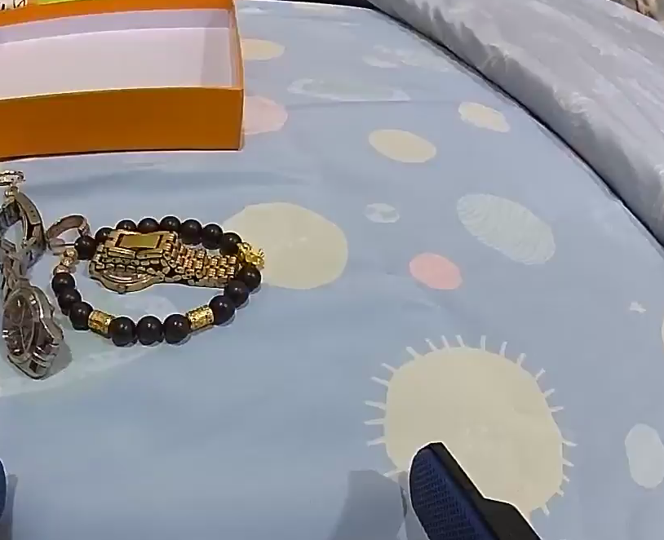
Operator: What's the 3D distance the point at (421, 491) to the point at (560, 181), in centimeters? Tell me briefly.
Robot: The 3D distance between the point at (421, 491) and the point at (560, 181) comes to 21.9 cm.
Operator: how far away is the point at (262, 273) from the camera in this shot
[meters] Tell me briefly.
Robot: In camera coordinates, the point at (262, 273) has a depth of 0.174 m.
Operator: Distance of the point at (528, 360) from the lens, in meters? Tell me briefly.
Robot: The point at (528, 360) sits 0.168 m from the camera.
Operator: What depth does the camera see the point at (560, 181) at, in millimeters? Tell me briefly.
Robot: The depth of the point at (560, 181) is 270 mm.
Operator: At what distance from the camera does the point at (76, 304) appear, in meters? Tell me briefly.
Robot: In camera coordinates, the point at (76, 304) has a depth of 0.144 m.
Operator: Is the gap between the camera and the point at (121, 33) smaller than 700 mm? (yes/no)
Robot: yes
